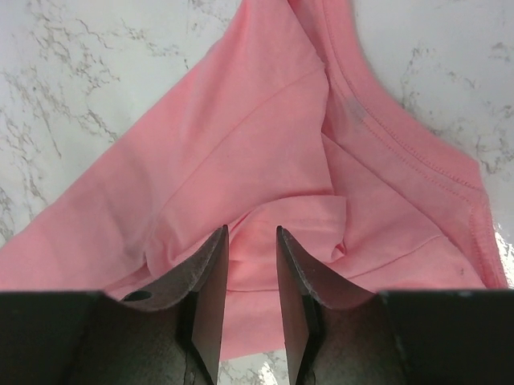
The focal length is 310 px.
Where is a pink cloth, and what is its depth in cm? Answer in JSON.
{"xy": [281, 131], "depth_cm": 22.7}
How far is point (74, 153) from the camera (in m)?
0.35
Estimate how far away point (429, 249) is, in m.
0.19
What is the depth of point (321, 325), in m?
0.05
